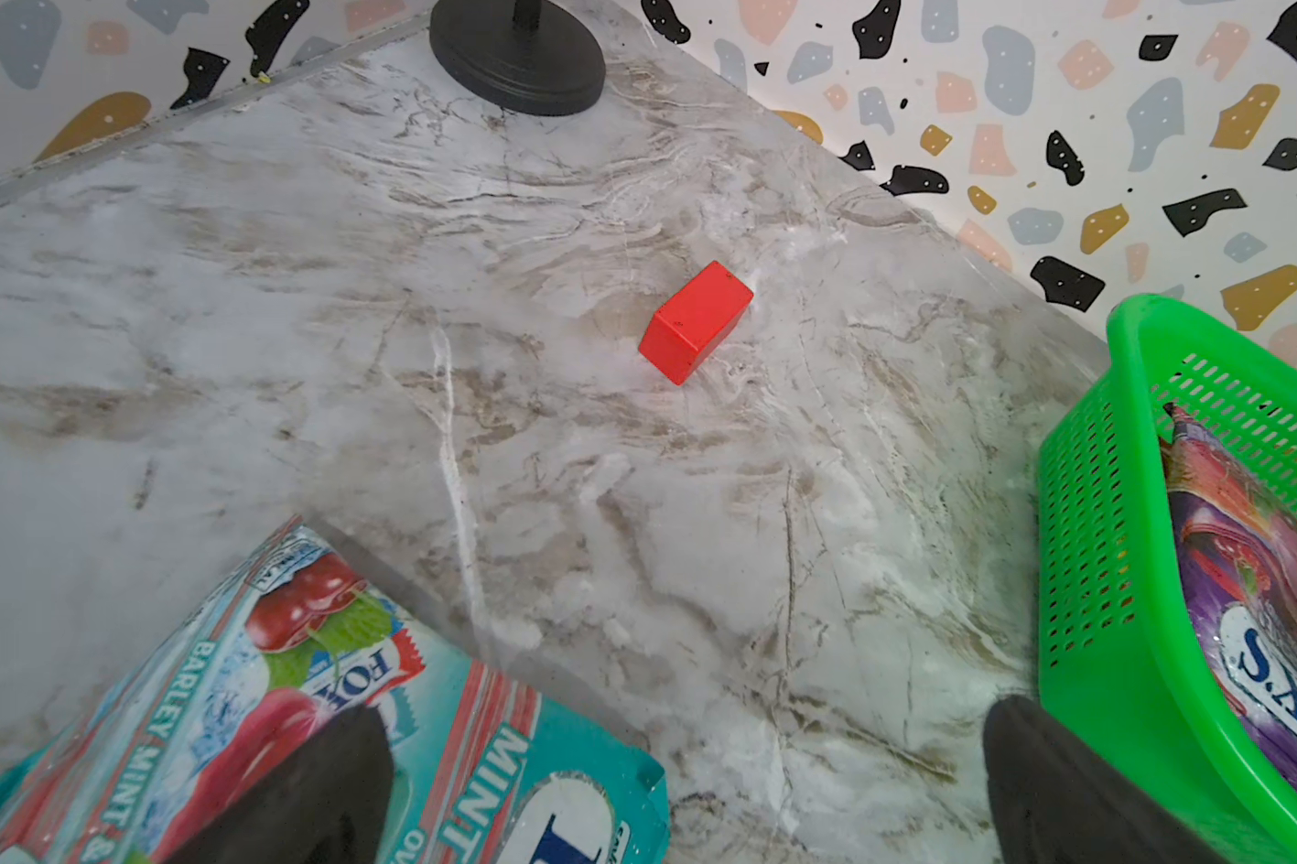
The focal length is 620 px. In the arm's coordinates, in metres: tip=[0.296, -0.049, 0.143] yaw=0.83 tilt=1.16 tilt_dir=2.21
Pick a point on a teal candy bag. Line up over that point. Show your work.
Teal candy bag: at (484, 771)
Spot straight below the gripper: (541, 802)
Offset right in the picture ≈ -0.017 m
Offset up in the picture ≈ 0.008 m
Picture right, in the arm's axes = (cos(yaw), sin(yaw)) = (cos(0.83), sin(0.83)) = (0.675, 0.738)
Picture up, in the arm's axes = (-sin(yaw), cos(yaw)) = (-0.738, 0.675)
Move = offset right × picture right + offset up × picture up = -0.017 × (0.675, 0.738) + 0.008 × (-0.738, 0.675) = (-0.017, -0.007) m
New position = tip + move = (0.296, -0.049) + (-0.017, -0.007) = (0.279, -0.056) m
Distance to move = √((-0.017)² + (-0.007)²) = 0.018 m
Lined up to begin with (within 0.02 m)? 0.018 < 0.02, so yes
